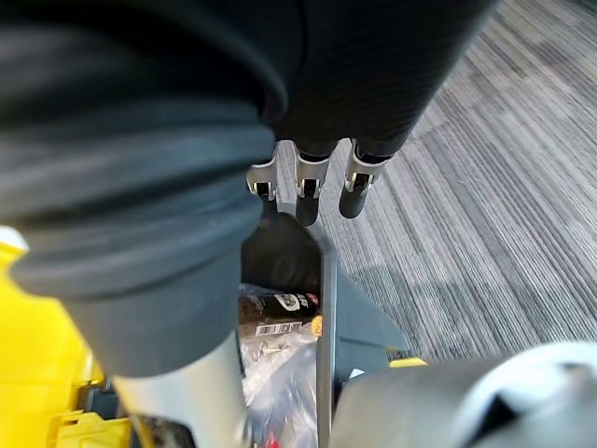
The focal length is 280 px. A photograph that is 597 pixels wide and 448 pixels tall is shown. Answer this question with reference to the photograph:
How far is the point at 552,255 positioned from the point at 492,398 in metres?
0.530

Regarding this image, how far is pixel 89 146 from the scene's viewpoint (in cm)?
4.2

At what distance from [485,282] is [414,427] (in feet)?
1.633

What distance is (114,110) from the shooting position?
0.137ft

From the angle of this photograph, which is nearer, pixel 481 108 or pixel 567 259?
pixel 567 259

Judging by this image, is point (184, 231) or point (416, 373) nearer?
point (184, 231)

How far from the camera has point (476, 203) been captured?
21.07 inches

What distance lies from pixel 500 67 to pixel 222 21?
801 millimetres

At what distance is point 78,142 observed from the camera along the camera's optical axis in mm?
41

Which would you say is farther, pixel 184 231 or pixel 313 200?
pixel 313 200

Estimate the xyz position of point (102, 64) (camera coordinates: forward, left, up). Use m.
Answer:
(0.038, 0.026, 0.023)

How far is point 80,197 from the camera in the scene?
0.044 meters

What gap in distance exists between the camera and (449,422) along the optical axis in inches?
3.07

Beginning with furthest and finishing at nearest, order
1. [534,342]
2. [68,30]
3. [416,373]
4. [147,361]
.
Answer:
[534,342]
[416,373]
[147,361]
[68,30]

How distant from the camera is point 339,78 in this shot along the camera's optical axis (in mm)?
63

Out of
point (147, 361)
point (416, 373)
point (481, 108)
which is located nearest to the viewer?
point (147, 361)

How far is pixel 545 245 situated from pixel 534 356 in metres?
0.523

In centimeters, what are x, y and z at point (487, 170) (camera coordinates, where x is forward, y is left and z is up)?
(54.6, -38.2, 12.6)

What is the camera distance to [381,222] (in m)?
0.621

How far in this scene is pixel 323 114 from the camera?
0.074 m

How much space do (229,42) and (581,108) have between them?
2.387 ft

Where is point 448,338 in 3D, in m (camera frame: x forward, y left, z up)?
(0.487, -0.272, -0.177)

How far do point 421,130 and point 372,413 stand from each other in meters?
0.685
